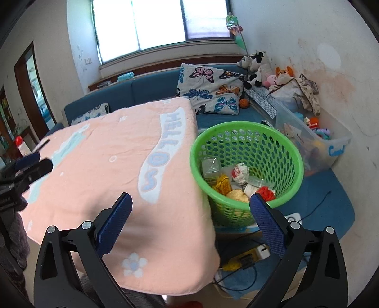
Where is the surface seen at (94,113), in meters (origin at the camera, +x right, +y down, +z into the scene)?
(-1.009, -0.416, 1.258)

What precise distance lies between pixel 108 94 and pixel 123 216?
1580 millimetres

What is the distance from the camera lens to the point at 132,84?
1242mm

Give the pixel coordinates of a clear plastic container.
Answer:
[210,167]

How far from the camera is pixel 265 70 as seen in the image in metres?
0.96

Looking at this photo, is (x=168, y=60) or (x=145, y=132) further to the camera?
(x=168, y=60)

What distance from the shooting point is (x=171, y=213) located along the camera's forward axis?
23.8 centimetres

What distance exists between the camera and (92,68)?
1.46 meters

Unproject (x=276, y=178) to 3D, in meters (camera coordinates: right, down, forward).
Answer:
(0.250, 0.074, 0.371)

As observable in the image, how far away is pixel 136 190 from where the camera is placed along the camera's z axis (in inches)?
11.19

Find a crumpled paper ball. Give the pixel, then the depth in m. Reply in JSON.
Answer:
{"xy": [240, 172], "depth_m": 0.415}

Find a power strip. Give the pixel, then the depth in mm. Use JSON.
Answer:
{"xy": [258, 251], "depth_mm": 333}

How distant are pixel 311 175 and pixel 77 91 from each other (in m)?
2.33

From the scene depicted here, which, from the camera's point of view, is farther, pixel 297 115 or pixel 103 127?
pixel 297 115

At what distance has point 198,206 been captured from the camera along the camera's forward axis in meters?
0.24

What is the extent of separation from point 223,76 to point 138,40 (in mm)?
1456

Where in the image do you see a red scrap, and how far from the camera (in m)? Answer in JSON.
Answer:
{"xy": [266, 192], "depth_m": 0.294}

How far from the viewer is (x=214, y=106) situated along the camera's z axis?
1.12 metres

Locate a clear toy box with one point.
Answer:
(332, 147)

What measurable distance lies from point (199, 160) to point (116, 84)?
4.686 ft

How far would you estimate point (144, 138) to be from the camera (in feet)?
1.41

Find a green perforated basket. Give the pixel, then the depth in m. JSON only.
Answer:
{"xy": [249, 142], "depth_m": 0.419}
